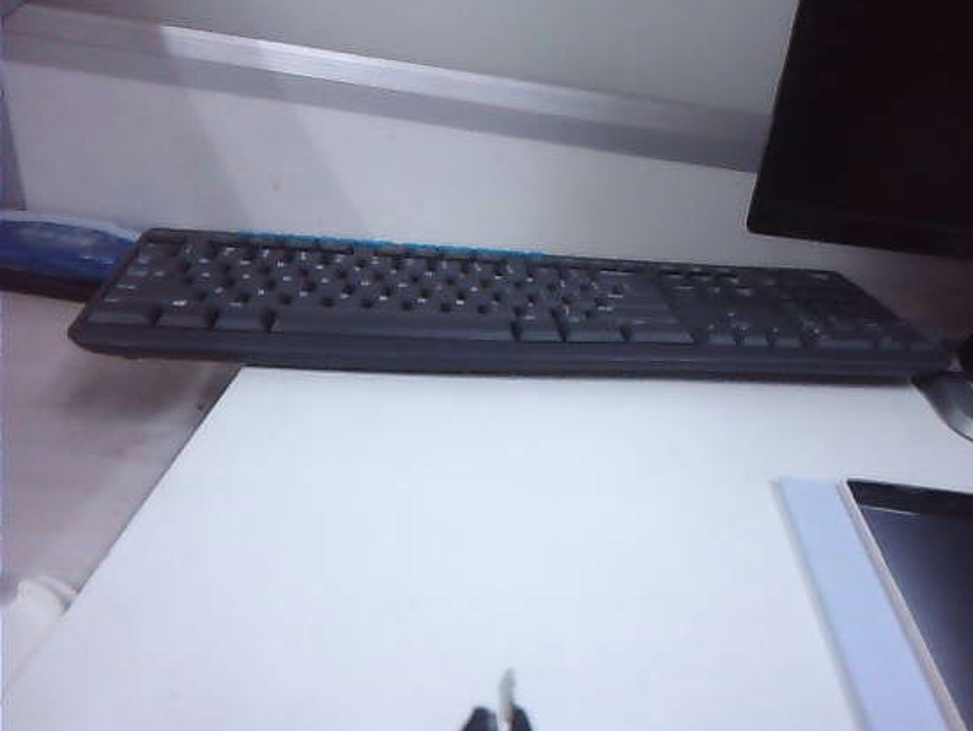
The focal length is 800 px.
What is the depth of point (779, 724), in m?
0.233
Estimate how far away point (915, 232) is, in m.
0.407
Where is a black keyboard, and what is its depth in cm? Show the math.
Pixel: (496, 307)
Endpoints: (100, 290), (930, 342)
Apparent size = √((930 - 100)² + (342 - 290)²) = 832 px
Real size ≈ 42.6 cm
Distance from the camera = focal length × real size / apparent size = 800 × 42.6 / 832 = 41.0 cm
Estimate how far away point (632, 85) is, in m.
0.548
